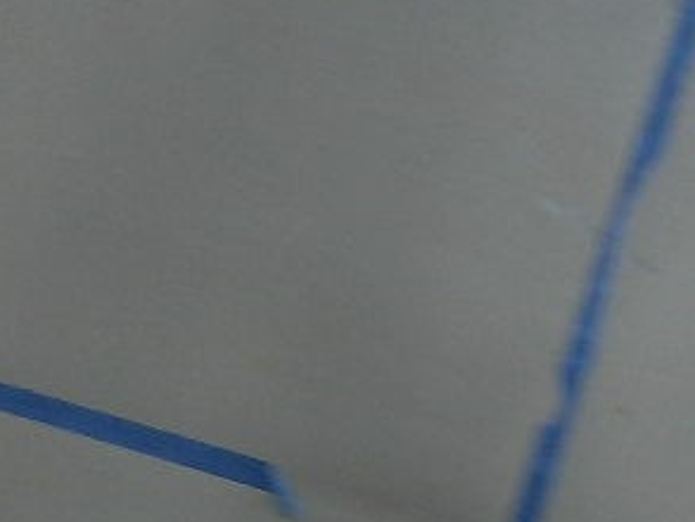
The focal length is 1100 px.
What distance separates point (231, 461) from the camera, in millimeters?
380 millimeters
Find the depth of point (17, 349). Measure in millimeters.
393 millimeters
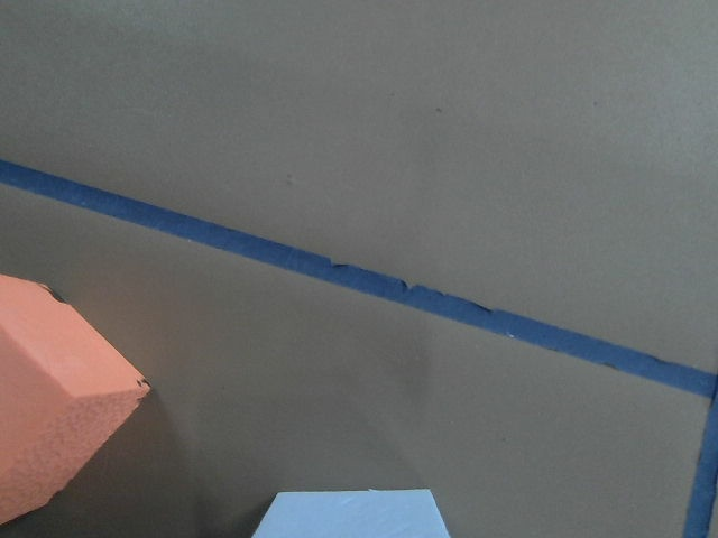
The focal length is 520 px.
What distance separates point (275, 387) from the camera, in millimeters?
211 millimeters
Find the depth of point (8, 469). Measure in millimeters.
149 millimeters
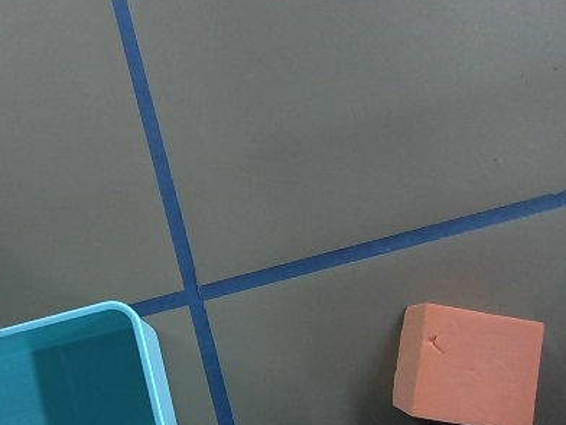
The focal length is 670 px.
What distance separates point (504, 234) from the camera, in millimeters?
435 millimeters
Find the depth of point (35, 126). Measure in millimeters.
435 millimeters
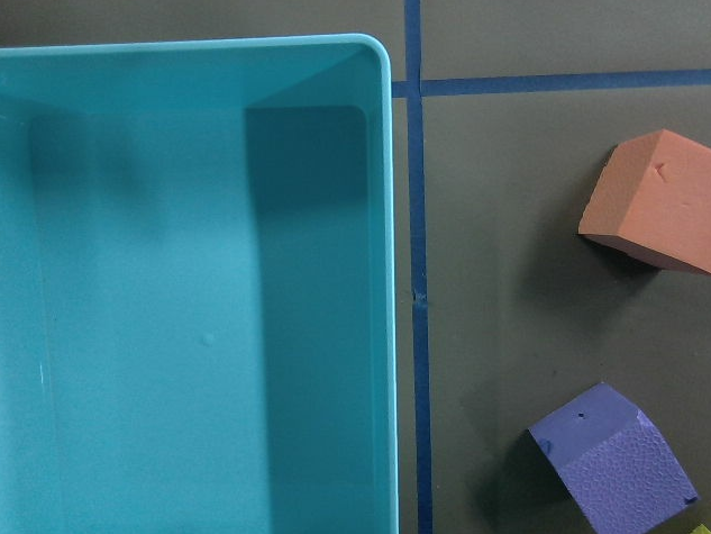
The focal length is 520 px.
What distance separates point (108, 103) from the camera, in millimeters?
320 millimeters
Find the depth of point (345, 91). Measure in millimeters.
305 millimeters
